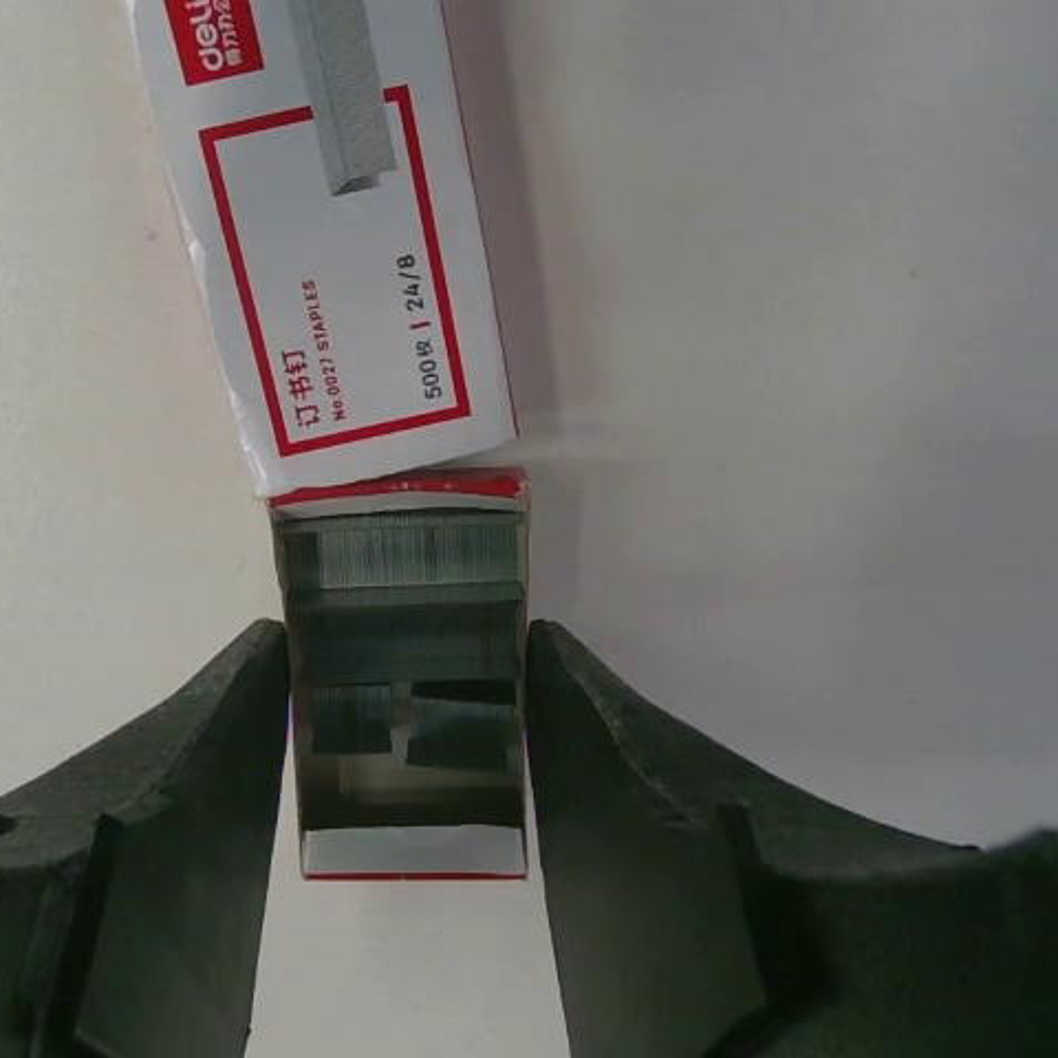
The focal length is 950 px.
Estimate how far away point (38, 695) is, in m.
0.16
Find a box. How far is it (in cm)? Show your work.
Position in the image: (300, 87)
Opposite edges: (190, 250), (475, 200)
Span in the image = sqrt((475 - 190)**2 + (250 - 200)**2) = 289 px
Real span ~ 3.7 cm
Depth = focal length * real span / span in the image = 950 * 3.7 / 289 = 12.2 cm
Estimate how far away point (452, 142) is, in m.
0.12
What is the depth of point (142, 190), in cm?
13.1
